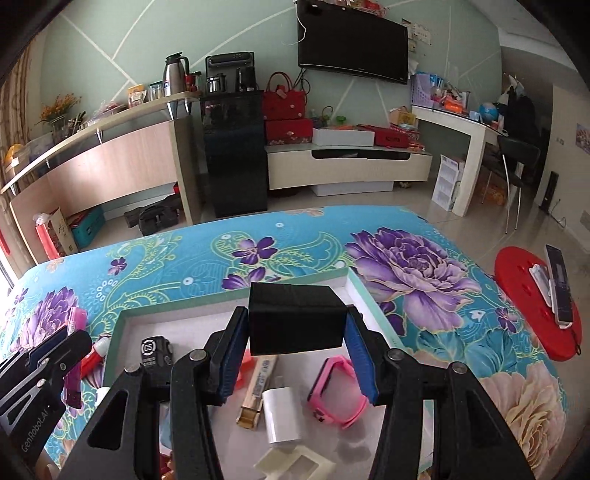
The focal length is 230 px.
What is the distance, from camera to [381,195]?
1.57 meters

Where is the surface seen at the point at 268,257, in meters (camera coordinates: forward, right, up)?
(0.326, -0.037, -0.005)

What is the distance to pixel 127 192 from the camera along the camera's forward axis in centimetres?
116.1

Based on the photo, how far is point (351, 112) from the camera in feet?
4.77

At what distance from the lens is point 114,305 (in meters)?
0.25

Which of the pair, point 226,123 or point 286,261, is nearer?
point 286,261

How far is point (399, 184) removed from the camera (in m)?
1.70

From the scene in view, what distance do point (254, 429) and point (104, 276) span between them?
0.34m

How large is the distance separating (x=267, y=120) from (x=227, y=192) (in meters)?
0.53

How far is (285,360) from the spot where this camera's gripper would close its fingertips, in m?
0.10

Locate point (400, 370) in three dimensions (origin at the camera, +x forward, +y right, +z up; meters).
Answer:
(0.064, 0.036, -0.040)

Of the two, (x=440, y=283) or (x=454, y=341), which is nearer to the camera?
(x=454, y=341)

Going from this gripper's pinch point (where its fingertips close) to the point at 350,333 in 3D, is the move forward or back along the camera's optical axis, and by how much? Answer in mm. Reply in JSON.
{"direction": "back", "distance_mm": 27}

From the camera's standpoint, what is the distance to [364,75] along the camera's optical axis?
1232 mm

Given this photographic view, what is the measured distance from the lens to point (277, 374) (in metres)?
0.19

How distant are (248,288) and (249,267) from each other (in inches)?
2.70

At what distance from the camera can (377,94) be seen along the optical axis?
1.40m

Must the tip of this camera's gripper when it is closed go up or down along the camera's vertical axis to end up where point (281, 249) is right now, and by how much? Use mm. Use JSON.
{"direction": "up", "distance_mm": 44}

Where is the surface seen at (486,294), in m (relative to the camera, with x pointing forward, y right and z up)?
(0.242, 0.287, -0.059)

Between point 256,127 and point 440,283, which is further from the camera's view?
point 256,127

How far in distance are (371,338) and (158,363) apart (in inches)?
7.63

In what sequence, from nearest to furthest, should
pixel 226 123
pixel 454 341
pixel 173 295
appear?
pixel 454 341 → pixel 173 295 → pixel 226 123

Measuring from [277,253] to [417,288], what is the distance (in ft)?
0.67

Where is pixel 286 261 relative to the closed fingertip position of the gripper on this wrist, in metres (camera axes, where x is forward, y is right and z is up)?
(0.191, -0.012, 0.026)

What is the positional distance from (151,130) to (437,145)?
92.79 inches

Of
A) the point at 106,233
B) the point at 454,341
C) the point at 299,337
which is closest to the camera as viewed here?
the point at 299,337

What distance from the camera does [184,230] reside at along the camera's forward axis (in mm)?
381
